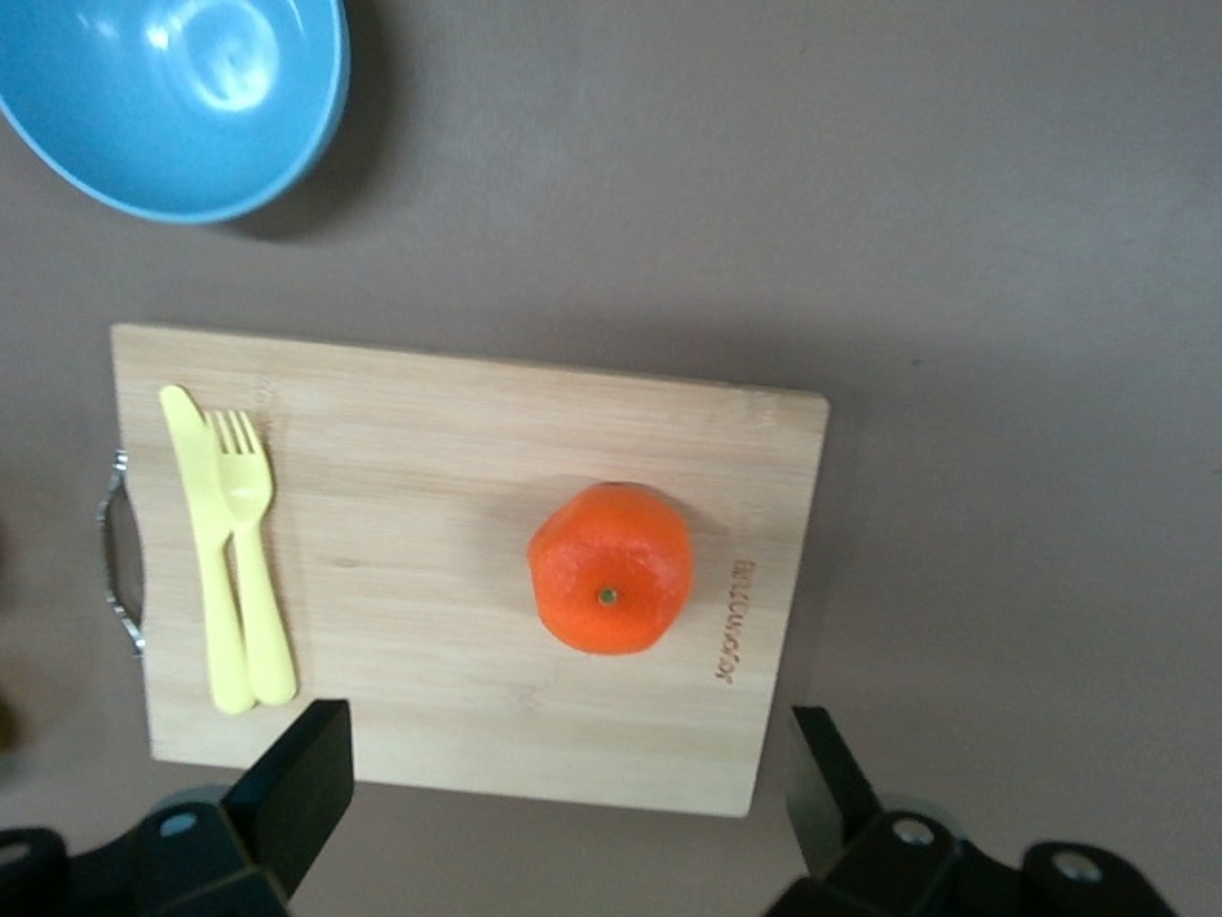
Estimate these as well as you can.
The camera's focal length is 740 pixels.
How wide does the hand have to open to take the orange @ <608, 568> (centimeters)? approximately 7 cm
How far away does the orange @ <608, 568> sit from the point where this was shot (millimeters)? approximately 307 mm
